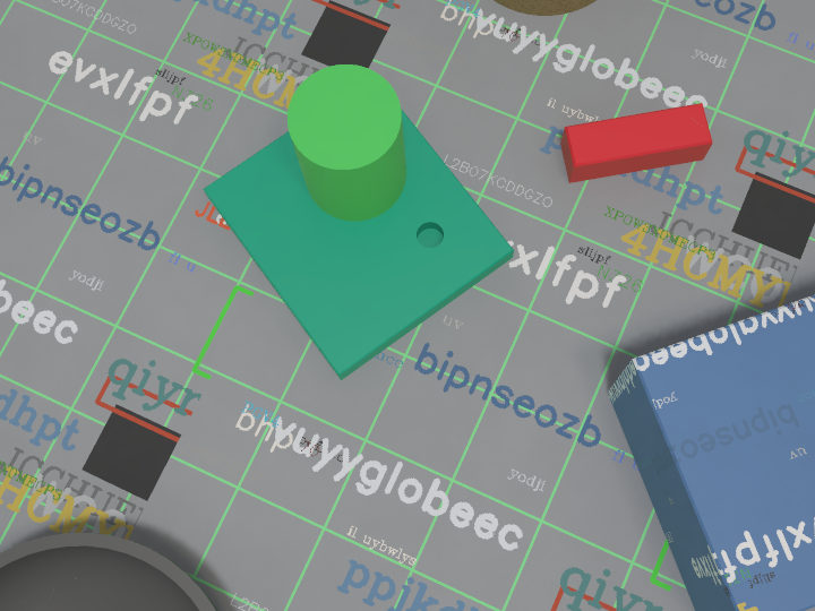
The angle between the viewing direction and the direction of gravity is 15 degrees.
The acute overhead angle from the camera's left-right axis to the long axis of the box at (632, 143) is 10 degrees.
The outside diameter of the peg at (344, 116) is 39 millimeters.
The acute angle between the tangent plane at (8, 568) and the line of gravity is 9 degrees.
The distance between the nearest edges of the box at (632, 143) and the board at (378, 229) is 36 millimeters.
